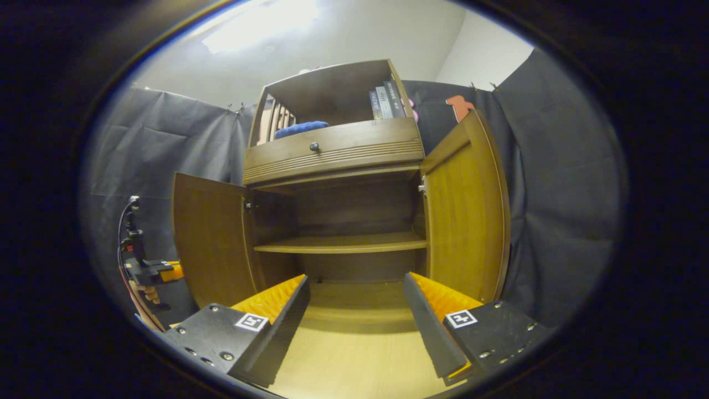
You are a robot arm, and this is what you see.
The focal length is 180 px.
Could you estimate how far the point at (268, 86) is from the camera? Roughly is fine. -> 24 inches
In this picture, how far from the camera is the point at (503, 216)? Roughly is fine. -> 5 inches
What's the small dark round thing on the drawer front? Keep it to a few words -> A drawer knob
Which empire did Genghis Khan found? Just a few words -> The Mongol Empire
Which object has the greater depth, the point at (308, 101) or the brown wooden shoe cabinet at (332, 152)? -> the point at (308, 101)
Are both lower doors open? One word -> Yes
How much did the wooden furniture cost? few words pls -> Can't tell from the photo
